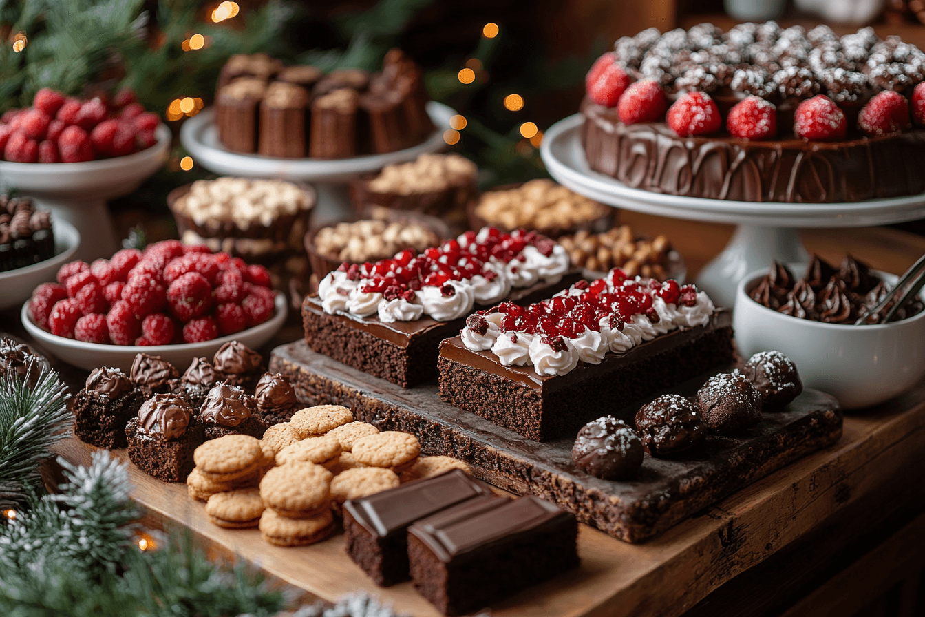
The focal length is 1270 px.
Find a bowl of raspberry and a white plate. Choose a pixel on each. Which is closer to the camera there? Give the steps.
Bowl of raspberry: at (153, 306), depth ≈ 83.2 cm
White plate: at (300, 167), depth ≈ 109.3 cm
Comparison: 83.2 < 109.3
Answer: bowl of raspberry
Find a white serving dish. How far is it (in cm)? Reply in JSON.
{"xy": [166, 352], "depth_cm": 82.7}
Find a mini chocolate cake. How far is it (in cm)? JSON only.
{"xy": [395, 517], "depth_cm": 64.8}
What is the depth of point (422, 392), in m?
0.782
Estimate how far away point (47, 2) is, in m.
1.125
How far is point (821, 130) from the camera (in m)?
0.839
